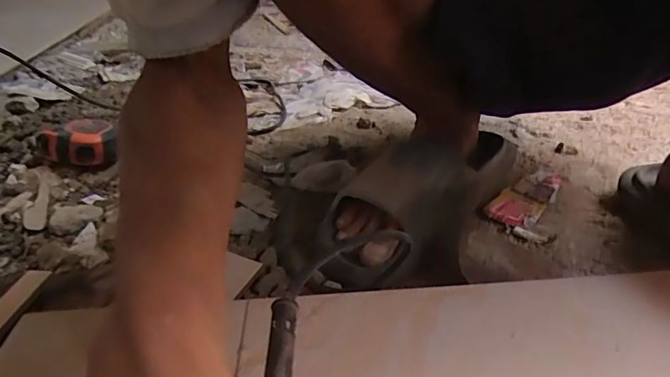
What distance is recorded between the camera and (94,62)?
1.107m

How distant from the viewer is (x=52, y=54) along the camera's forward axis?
1.097m

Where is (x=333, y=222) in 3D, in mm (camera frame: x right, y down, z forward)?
(-2, 36, 511)

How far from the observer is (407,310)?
12.13 inches

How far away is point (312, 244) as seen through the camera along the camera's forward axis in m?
0.497

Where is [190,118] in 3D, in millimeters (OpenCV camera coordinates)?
(-82, -40, 277)

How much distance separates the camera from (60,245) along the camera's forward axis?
19.26 inches

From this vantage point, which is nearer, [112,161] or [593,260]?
[593,260]

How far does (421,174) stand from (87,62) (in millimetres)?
928

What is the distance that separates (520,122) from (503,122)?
0.085 feet

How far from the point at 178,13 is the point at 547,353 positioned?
0.286 metres

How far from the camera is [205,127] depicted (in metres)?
0.284

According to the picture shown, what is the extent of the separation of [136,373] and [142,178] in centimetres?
12.3

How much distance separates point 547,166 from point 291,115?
1.312 feet

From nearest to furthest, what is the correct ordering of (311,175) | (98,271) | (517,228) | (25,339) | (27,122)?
(25,339), (98,271), (517,228), (311,175), (27,122)

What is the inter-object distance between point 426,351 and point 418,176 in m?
0.231

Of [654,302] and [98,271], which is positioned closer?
[654,302]

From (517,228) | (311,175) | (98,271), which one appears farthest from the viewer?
(311,175)

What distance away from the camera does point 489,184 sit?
21.89 inches

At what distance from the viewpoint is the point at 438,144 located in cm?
50.1

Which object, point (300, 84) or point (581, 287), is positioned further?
point (300, 84)

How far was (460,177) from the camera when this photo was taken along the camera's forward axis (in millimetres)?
503

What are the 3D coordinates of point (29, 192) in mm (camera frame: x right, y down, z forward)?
(-372, 5, 590)
